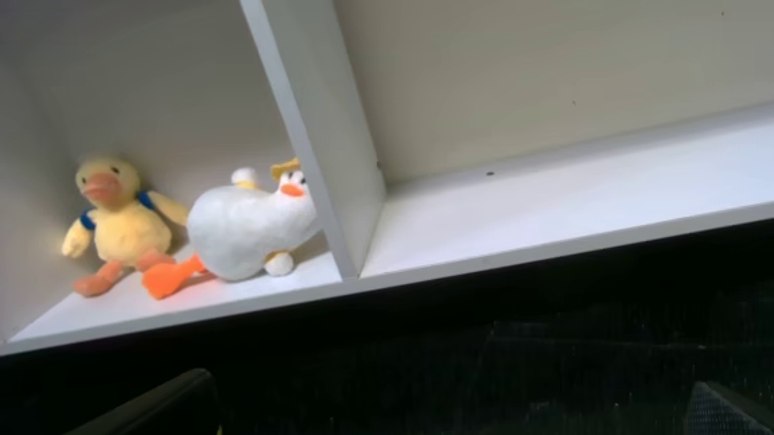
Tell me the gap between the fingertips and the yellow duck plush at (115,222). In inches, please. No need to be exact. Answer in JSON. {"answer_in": 17}
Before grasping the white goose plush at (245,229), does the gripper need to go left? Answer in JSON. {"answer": true}
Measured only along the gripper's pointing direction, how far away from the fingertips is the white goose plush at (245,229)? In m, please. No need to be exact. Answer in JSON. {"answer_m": 0.22}
